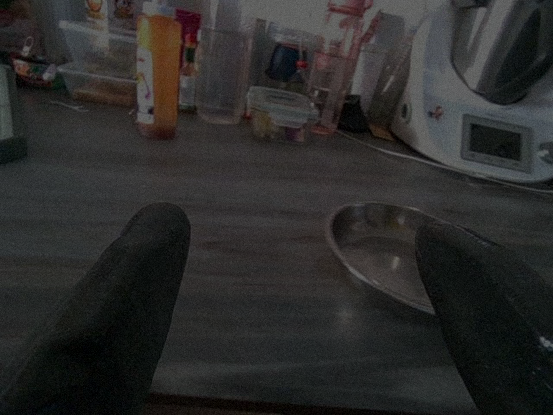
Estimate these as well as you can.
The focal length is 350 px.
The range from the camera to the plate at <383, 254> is 30.9 centimetres.
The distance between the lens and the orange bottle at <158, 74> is 43.4 centimetres.
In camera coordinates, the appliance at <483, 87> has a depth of 59.5 centimetres.
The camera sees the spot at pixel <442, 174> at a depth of 58.0 centimetres.
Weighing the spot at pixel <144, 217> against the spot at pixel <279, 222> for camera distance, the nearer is the spot at pixel <144, 217>.
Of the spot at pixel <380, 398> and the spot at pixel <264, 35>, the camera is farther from the spot at pixel <264, 35>.
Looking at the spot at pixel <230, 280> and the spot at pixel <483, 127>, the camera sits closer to the spot at pixel <230, 280>.
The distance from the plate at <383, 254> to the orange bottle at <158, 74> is 34.3 centimetres.
